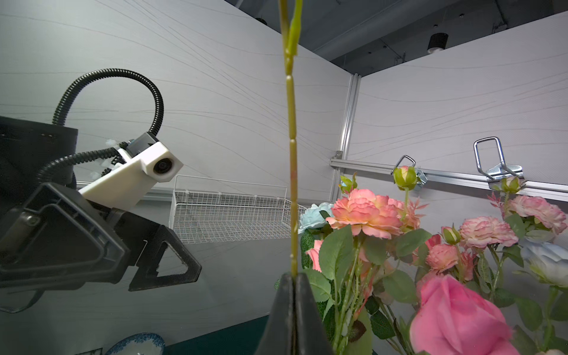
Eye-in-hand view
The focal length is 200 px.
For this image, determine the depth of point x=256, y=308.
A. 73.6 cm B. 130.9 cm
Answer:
A. 73.6 cm
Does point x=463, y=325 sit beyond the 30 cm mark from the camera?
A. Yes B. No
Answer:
B. No
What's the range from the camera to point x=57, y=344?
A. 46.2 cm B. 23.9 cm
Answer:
A. 46.2 cm
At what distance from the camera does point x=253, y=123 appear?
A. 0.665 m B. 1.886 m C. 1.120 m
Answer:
A. 0.665 m
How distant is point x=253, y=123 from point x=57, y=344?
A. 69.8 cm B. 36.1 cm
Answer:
A. 69.8 cm
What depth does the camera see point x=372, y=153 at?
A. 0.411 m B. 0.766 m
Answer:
B. 0.766 m
